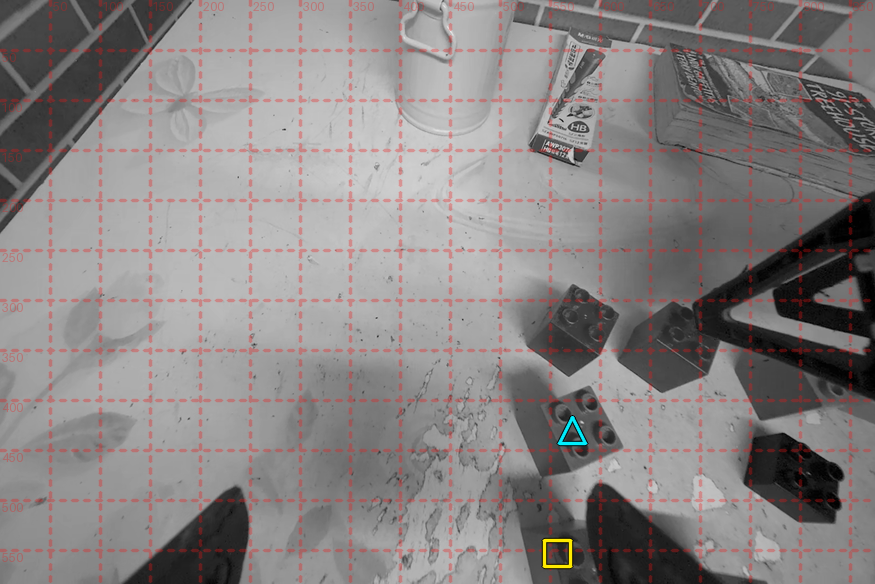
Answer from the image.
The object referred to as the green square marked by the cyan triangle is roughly 45 millimeters long.
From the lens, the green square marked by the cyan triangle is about 183 millimeters away.
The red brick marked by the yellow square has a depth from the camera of 159 millimeters.
